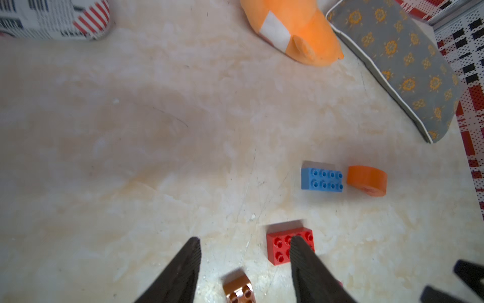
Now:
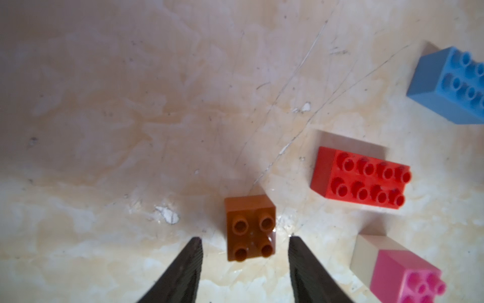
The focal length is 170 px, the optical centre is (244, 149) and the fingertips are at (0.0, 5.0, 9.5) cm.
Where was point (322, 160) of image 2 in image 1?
[269, 242]
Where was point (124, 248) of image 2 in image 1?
out of view
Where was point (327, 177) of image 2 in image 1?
[272, 253]
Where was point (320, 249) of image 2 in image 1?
[284, 295]
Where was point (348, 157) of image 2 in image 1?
[278, 240]
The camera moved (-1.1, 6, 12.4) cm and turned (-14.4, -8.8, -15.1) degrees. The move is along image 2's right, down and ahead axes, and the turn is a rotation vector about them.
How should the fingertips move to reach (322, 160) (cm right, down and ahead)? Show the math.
Match in image 1: (269, 242)
Lens distortion: small
Without the rotation = (269, 242) rotated by (14.4, 8.8, 15.1) degrees = (274, 200)
Parallax in x = 274 - 322 = -48 px
Pixels from centre = 274 - 244 = 30 px
Depth = (focal length * move right - pixels from centre * move ahead) / parallax = (170 * (-1.1) - 30 * 12.4) / (-48) = (-187 - 372) / (-48) = -559 / (-48) = 11.6 cm
Right of the camera = (x - centre x) * depth / focal length = (322 - 244) * 11.6 / 170 = 5.3 cm
Down from the camera = (y - centre y) * depth / focal length = (160 - 149) * 11.6 / 170 = 0.8 cm
Offset = (right, down, depth) - fingertips = (5.3, 0.8, 11.6) - (0.0, 5.0, 9.5) = (5.3, -4.2, 2.1) cm
Between the fingers? no
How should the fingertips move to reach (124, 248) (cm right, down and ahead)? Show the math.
Match in image 1: out of view, so can't triangulate
Depth by eye ≈ 11.1 cm
Right of the camera ≈ -7.9 cm
Down from the camera ≈ 6.0 cm
Offset = (right, down, depth) - fingertips = (-7.9, 6.0, 11.1) - (0.0, 5.0, 9.5) = (-7.9, 1.0, 1.6) cm
Between the fingers? no
